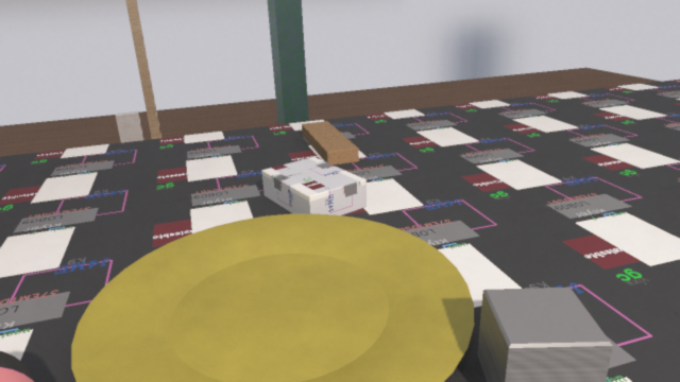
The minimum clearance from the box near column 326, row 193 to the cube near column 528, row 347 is 21.5 centimeters.
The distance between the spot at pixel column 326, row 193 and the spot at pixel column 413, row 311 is 17.3 centimeters.
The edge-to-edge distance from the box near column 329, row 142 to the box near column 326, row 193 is 5.3 centimeters.
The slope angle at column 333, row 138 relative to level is 0 degrees.
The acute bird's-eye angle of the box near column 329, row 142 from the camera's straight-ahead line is 16 degrees.
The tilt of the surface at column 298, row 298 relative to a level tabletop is 0 degrees.
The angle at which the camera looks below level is 22 degrees.
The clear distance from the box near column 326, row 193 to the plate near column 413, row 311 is 0.4 centimeters.
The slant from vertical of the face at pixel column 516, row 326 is 90 degrees.
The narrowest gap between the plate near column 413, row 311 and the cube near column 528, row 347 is 0.5 centimeters.
